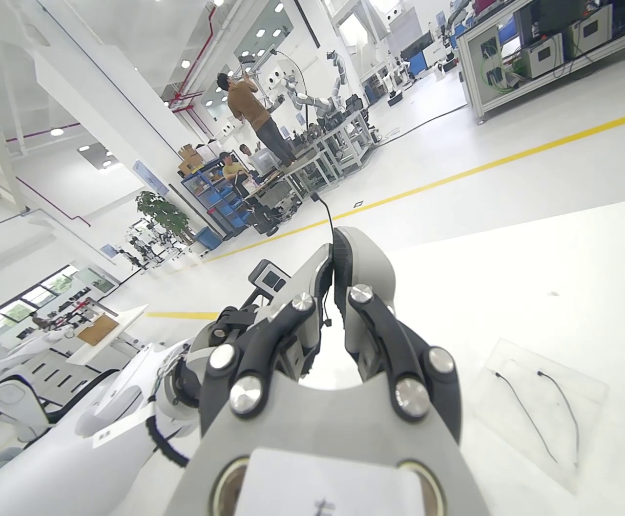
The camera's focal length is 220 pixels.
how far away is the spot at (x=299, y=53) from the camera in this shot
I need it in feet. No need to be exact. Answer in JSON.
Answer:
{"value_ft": 17}
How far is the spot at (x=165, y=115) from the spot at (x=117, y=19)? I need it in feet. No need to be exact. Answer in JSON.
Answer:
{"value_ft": 5}
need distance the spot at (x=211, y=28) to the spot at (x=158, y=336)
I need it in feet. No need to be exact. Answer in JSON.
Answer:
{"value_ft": 21}
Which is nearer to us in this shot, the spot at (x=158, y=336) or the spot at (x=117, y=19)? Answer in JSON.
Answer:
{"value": "spot at (x=158, y=336)"}
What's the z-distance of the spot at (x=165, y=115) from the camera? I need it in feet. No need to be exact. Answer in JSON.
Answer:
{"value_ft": 14}
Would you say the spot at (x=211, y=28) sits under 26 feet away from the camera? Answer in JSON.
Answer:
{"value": true}
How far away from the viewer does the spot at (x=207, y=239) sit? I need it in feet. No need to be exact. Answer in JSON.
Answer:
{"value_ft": 16}
